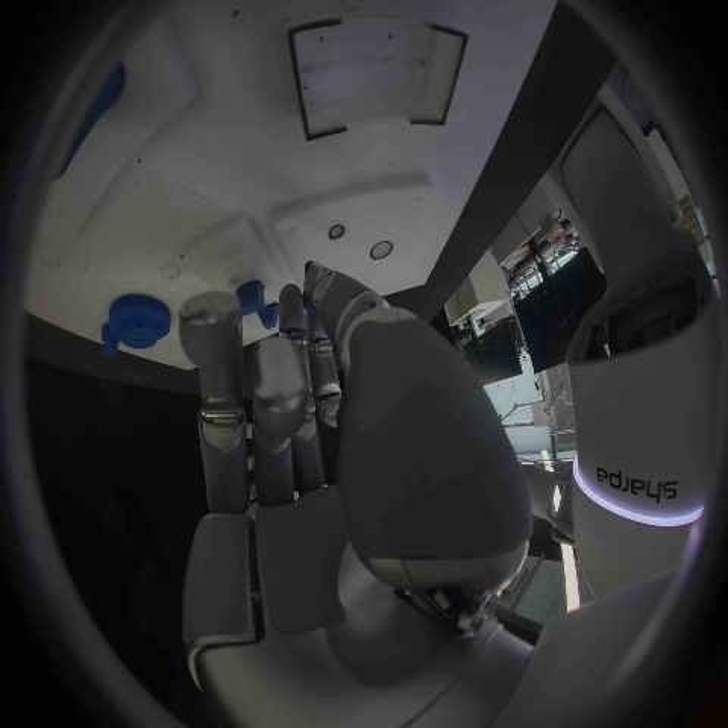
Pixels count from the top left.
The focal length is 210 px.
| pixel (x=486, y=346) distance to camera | 157cm. |
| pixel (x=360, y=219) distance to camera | 14cm. |
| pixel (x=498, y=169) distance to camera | 12cm. |
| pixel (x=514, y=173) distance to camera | 12cm. |
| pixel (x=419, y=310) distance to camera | 39cm. |
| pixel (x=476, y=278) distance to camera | 133cm. |
